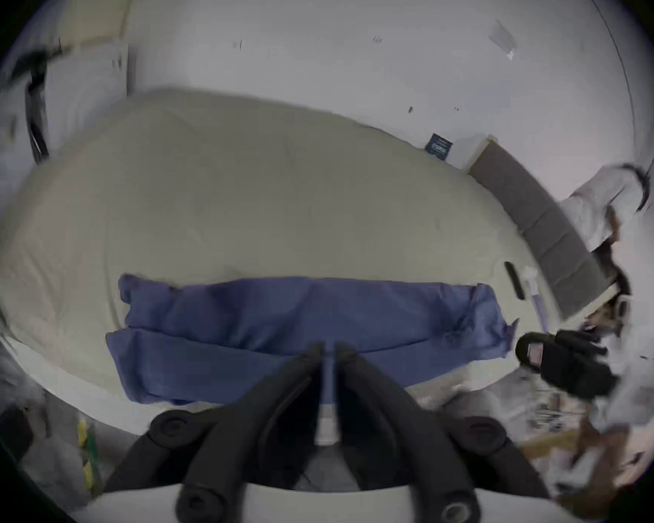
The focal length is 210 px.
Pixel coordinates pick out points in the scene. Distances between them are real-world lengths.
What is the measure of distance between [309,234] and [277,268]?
83 mm

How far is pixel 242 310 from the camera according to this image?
22.6cm

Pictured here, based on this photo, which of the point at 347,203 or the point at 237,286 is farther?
the point at 347,203

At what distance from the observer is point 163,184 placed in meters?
0.28

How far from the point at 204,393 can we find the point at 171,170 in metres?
0.36

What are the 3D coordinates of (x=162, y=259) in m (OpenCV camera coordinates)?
(-0.207, -0.001, 0.219)

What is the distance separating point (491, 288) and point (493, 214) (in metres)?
0.74

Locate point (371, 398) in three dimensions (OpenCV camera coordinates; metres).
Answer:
(0.015, 0.048, 0.064)

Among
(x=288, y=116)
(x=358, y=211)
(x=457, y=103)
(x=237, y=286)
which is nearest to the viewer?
(x=237, y=286)

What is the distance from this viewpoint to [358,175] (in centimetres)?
51.2

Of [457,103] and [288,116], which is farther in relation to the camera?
[457,103]

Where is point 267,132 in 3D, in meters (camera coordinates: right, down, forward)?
(-0.165, -0.350, 0.501)

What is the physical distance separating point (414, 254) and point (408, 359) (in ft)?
0.73

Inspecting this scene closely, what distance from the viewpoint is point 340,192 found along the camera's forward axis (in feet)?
1.42

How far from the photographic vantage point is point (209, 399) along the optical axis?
0.16 meters

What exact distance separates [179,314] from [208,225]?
0.13 meters

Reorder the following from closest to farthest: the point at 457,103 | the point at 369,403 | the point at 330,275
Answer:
the point at 369,403 → the point at 330,275 → the point at 457,103

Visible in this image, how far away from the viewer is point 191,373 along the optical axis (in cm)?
17.0

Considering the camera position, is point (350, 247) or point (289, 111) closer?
point (350, 247)

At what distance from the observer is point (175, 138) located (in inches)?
14.07

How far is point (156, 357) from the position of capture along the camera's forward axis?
0.534 ft

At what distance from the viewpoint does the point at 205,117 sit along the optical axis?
1.508ft

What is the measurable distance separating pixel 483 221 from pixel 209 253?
931 millimetres
